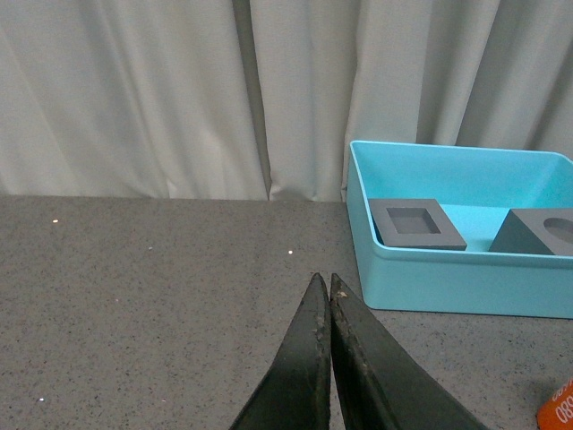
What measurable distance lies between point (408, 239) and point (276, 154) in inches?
8.94

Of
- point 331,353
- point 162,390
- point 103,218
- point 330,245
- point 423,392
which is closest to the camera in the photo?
point 423,392

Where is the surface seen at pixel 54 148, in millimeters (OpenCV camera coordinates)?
(-342, -106, 522)

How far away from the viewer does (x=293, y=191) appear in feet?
1.844

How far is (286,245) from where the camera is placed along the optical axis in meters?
0.496

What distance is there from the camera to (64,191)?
0.569 metres

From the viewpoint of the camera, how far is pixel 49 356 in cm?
34.7

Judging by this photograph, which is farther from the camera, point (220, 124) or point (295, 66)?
point (220, 124)

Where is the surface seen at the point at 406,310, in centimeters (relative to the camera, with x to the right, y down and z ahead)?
(13.6, 10.2, 40.5)

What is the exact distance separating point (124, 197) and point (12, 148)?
0.167m

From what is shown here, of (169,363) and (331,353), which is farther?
(169,363)

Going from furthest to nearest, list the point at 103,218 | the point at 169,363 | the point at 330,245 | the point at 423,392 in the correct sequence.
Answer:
the point at 103,218 > the point at 330,245 > the point at 169,363 > the point at 423,392

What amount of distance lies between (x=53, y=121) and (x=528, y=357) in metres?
0.650

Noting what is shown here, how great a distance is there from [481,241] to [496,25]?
289mm

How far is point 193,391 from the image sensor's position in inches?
12.75

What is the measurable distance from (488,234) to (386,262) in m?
0.270

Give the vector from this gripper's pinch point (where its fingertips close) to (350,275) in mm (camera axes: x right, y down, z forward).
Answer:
(71, 51, 350)

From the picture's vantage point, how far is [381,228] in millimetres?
395

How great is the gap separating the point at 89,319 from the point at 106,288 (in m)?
0.046

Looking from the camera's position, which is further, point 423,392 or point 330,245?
point 330,245

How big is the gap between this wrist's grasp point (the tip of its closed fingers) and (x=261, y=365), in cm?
27.7

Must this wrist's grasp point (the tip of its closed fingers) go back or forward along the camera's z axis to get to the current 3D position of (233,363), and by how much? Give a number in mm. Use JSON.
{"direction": "forward", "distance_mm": 247}

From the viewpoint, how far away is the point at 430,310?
1.321 ft

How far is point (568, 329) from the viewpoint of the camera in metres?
0.396

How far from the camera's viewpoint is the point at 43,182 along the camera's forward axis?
0.557 meters

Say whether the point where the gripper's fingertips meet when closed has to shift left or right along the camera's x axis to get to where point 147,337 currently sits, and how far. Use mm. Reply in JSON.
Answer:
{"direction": "left", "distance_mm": 154}

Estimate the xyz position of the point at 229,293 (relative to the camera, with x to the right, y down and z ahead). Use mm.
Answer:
(-66, 86, 421)
